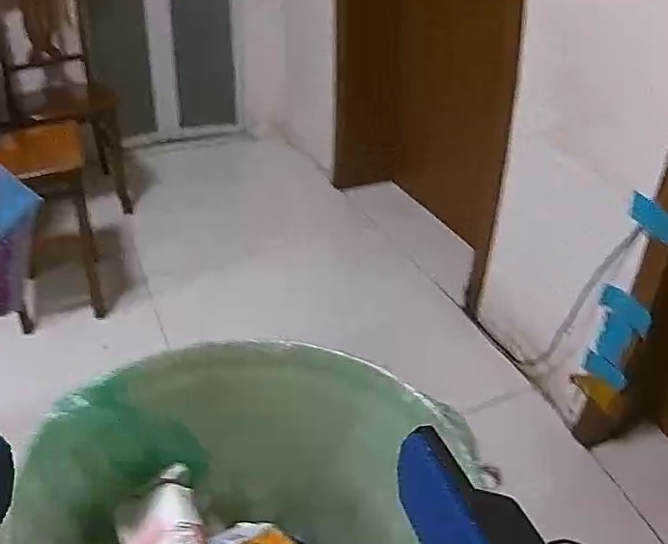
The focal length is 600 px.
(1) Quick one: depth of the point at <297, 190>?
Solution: The point at <297, 190> lies at roughly 2.15 m from the camera.
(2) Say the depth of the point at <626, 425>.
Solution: The camera is separated from the point at <626, 425> by 1.25 m.
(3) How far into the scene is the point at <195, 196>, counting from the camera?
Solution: The image puts the point at <195, 196> at a depth of 2.09 m.
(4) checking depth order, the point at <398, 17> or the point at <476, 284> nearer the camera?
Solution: Comparing how far the point at <398, 17> and the point at <476, 284> are from the camera, the nearer is the point at <476, 284>.
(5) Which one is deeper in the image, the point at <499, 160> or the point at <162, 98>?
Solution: Seen from the camera, of the point at <162, 98> and the point at <499, 160> the further one is the point at <162, 98>.
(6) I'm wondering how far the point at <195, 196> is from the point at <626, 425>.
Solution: The point at <626, 425> and the point at <195, 196> sit about 1.59 m from each other.
